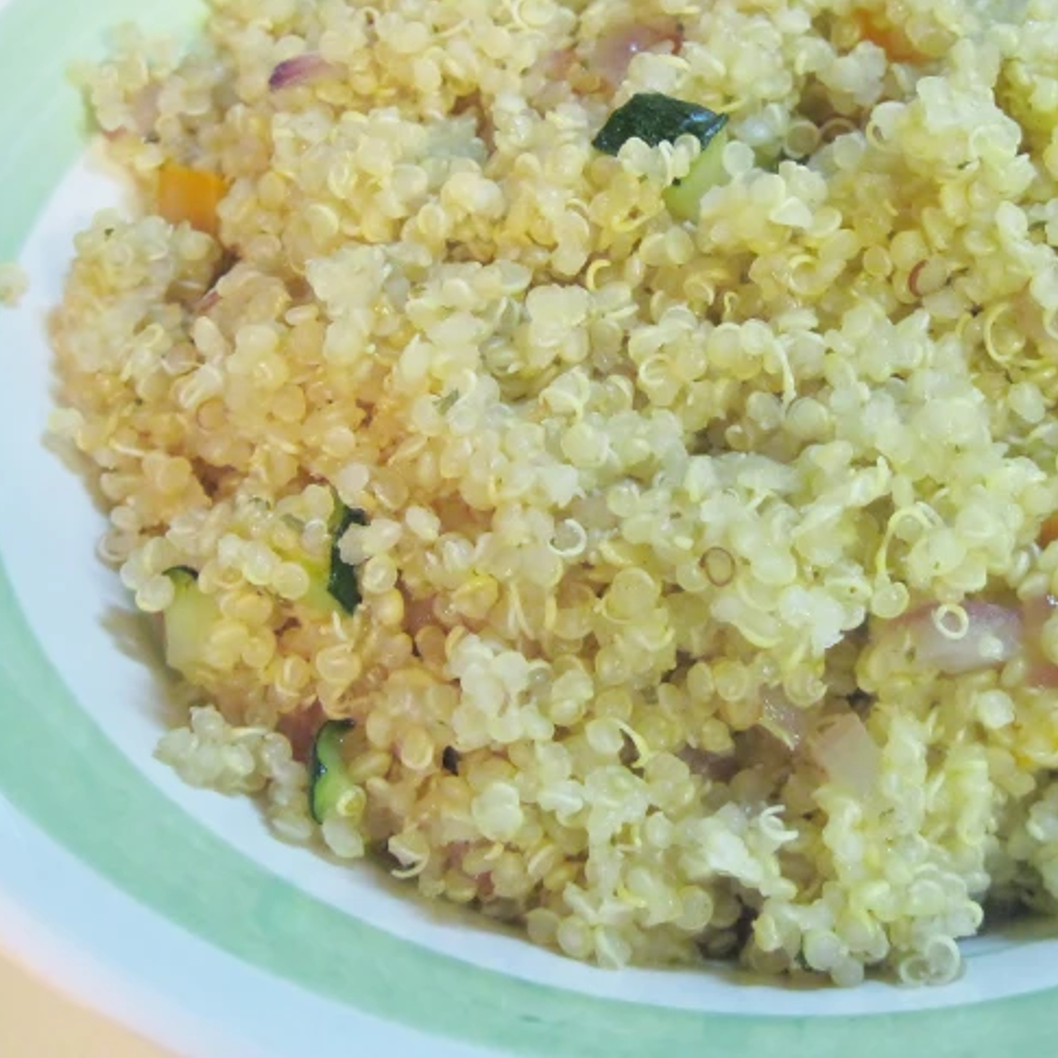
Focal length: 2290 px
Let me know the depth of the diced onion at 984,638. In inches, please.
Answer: 6.9
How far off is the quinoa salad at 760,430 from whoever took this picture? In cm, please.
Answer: 18.3
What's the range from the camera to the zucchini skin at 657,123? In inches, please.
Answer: 7.5
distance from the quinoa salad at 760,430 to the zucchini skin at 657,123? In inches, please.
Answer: 1.1
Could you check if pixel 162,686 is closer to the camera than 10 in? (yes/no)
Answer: yes
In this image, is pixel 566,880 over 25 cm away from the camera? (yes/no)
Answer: no
